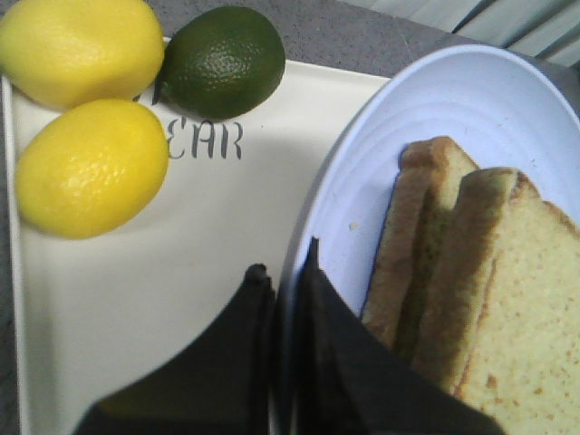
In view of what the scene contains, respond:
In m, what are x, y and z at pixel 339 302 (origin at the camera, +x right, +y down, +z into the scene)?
(0.011, 0.023, 0.099)

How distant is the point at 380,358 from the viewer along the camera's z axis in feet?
0.25

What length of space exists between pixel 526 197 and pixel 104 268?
0.654ft

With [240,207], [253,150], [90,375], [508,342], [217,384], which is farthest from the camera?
[253,150]

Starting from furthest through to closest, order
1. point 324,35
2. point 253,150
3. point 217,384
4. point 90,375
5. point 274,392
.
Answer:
point 324,35
point 253,150
point 90,375
point 274,392
point 217,384

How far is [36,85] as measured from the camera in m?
0.22

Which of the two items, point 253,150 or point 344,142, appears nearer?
point 344,142

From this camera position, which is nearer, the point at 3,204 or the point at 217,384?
the point at 217,384

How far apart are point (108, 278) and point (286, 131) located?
0.584 feet

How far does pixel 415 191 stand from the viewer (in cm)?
18.4

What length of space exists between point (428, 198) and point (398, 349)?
5.9 cm

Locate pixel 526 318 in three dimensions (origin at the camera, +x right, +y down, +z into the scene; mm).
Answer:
(82, 42, 157)

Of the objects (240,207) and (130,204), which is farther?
(240,207)

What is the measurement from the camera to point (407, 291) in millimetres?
169

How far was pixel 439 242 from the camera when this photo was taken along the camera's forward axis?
17.3cm

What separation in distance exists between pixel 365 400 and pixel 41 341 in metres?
0.19

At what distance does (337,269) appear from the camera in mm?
173

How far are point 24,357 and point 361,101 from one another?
13.02 inches

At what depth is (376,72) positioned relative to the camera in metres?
0.46

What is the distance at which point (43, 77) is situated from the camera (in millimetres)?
214

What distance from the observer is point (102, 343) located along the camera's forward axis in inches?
8.59

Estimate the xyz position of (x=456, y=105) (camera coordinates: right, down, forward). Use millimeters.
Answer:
(73, -41, 198)

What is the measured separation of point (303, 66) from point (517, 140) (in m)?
0.21
